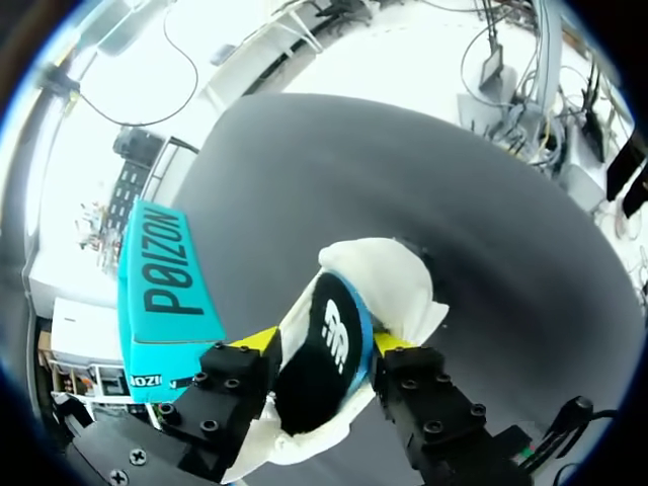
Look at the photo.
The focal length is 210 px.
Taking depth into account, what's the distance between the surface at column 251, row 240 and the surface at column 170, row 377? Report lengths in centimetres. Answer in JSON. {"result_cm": 28.8}
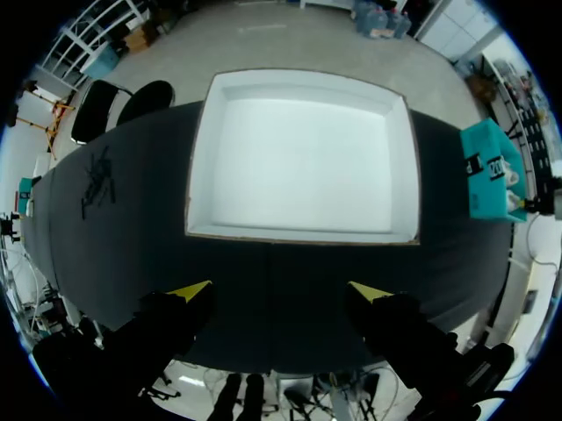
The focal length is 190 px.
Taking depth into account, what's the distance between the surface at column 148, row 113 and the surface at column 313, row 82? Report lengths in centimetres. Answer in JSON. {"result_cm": 42.8}
